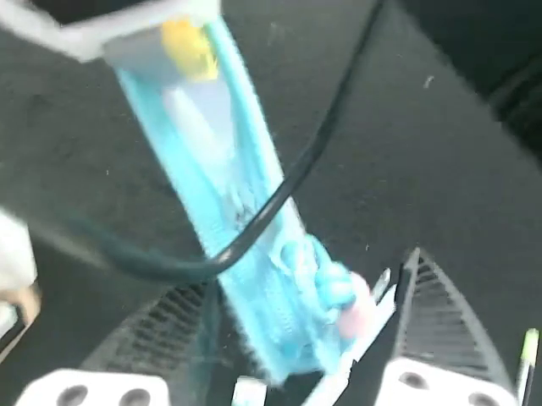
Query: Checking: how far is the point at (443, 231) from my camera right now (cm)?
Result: 35.4 centimeters
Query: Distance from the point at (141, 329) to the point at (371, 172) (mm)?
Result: 309 millimeters
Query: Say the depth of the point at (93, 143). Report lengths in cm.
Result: 30.7 centimeters
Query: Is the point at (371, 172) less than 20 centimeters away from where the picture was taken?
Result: no
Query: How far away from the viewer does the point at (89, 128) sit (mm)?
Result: 312 millimeters
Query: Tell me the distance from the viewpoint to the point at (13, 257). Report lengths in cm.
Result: 19.8 centimeters
